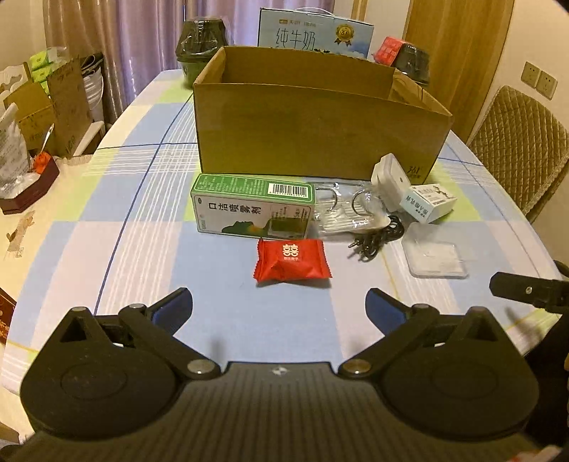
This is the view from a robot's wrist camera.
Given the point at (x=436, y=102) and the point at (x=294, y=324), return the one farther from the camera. the point at (x=436, y=102)
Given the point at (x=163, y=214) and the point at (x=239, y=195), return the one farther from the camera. the point at (x=163, y=214)
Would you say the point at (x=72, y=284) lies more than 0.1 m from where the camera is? yes
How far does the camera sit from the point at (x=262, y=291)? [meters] 0.235 m
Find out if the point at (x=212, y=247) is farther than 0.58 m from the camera no
